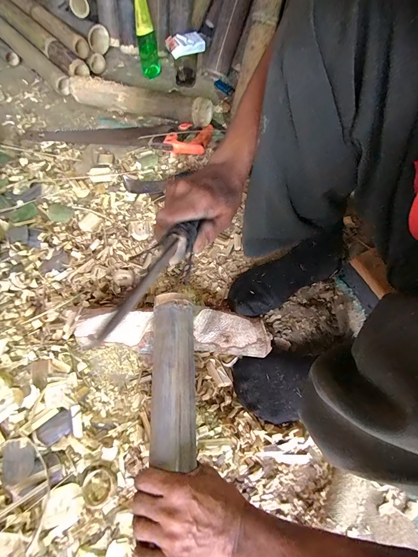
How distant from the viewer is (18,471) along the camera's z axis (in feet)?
1.425

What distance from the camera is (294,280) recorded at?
1.725 feet

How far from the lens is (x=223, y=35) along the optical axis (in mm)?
799

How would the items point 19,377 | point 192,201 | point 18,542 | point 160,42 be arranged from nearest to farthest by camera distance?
1. point 192,201
2. point 18,542
3. point 19,377
4. point 160,42

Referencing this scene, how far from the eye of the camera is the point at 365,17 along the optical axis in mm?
216

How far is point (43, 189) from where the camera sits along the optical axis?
2.222 feet

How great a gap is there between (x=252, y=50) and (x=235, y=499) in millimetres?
862

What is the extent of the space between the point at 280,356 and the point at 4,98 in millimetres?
1045

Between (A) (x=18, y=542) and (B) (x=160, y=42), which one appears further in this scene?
(B) (x=160, y=42)

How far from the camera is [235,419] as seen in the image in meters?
0.471

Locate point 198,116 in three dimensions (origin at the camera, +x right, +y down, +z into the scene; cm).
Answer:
(-2.7, -40.4, 72.0)

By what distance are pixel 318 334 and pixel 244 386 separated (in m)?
0.171

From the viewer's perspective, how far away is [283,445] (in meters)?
0.457

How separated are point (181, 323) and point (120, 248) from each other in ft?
0.864

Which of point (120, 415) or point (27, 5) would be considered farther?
point (27, 5)

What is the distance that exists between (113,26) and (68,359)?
97.4 cm

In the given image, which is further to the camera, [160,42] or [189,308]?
[160,42]

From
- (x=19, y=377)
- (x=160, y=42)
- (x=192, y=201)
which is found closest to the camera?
(x=192, y=201)

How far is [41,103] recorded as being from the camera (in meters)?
0.837

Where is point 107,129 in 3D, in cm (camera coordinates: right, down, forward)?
(-28.0, -41.1, 79.2)

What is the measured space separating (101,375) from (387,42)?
568 mm

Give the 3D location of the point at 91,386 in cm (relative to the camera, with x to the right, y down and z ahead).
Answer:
(-20.6, 18.8, 50.4)

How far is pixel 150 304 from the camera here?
570 mm
